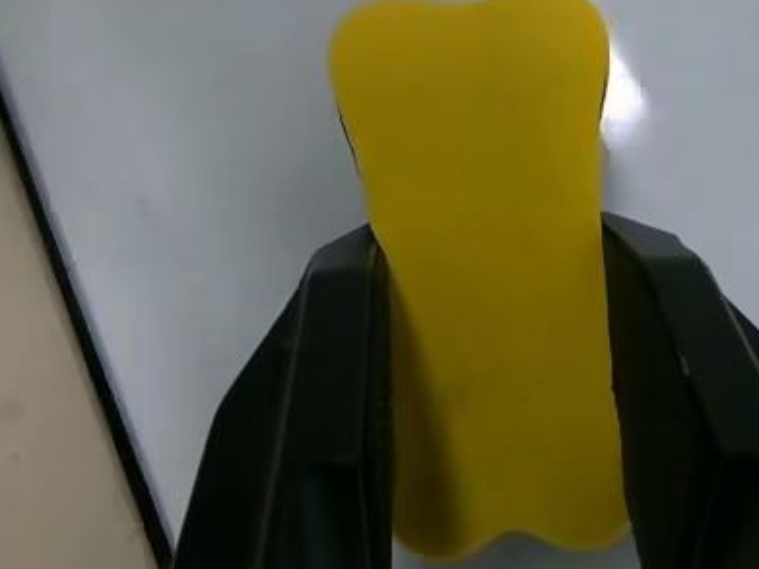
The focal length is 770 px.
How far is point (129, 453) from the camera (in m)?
0.129
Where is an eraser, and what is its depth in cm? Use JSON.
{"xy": [476, 300], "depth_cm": 9.0}
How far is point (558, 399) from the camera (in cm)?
8.8
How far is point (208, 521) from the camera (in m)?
0.060
